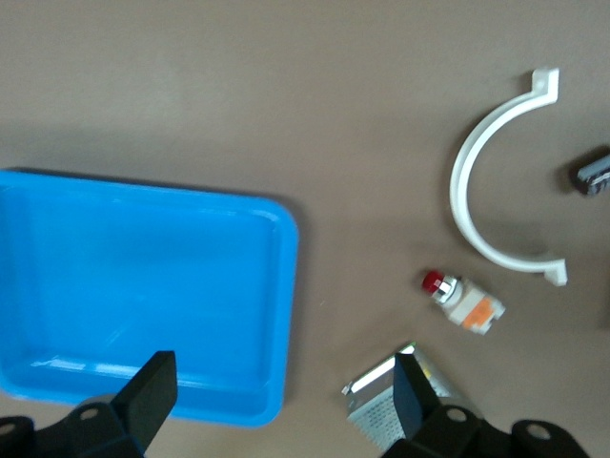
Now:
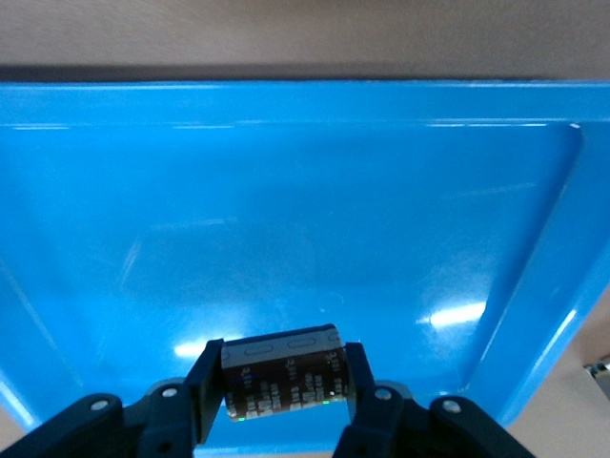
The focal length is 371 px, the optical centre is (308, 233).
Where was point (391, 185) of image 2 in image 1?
[190, 236]
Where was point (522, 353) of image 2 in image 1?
[271, 350]
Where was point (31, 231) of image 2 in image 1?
[25, 237]
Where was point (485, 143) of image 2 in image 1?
[230, 221]
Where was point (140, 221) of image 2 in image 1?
[75, 239]
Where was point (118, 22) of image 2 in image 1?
[80, 158]
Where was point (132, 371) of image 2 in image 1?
[55, 336]
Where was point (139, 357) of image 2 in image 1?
[60, 325]
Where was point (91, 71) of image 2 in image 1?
[67, 173]
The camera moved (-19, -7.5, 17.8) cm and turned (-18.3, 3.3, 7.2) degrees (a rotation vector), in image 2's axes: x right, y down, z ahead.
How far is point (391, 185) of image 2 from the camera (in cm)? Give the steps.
In image 1: (190, 236)
Lens distortion: small
Without the rotation = (190, 236) rotated by (18.3, -3.3, -7.2) degrees = (154, 130)
Shift in x = 154 - 391 = -237 px
Pixels from centre = 154 - 308 = -154 px
Depth = (focal length * move right - pixels from centre * move ahead) / shift = (371 * (-19) - (-154) * 17.8) / (-237) = (-7049 - (-2741.2)) / (-237) = -4307.8 / (-237) = 18.2 cm
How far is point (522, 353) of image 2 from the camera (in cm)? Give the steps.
In image 1: (271, 350)
Lens distortion: small
Without the rotation = (271, 350) rotated by (18.3, -3.3, -7.2) degrees = (259, 233)
Shift in x = 259 - 522 = -263 px
Pixels from centre = 259 - 308 = -49 px
Depth = (focal length * move right - pixels from centre * move ahead) / shift = (371 * (-19) - (-49) * 17.8) / (-263) = (-7049 - (-872.2)) / (-263) = -6176.8 / (-263) = 23.5 cm
